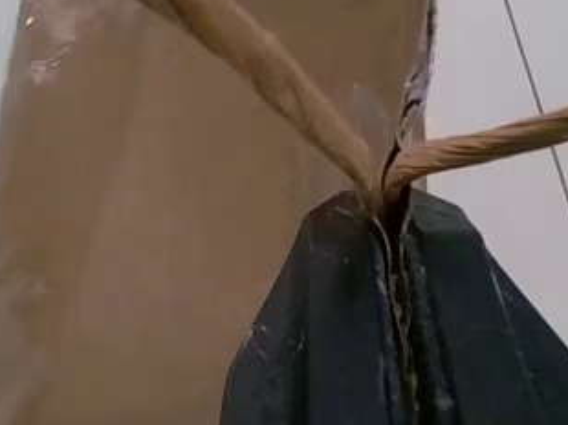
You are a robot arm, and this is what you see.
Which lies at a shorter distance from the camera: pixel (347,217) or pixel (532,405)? The closer one is pixel (532,405).
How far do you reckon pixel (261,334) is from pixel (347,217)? Looks like 19 mm.
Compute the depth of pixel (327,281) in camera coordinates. Around 75 mm.
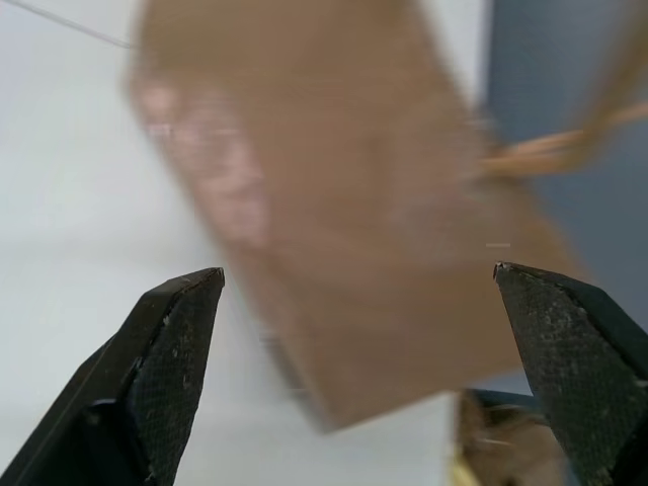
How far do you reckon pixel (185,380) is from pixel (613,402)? Looks like 75 mm.
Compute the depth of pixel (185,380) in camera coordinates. Around 78 mm.
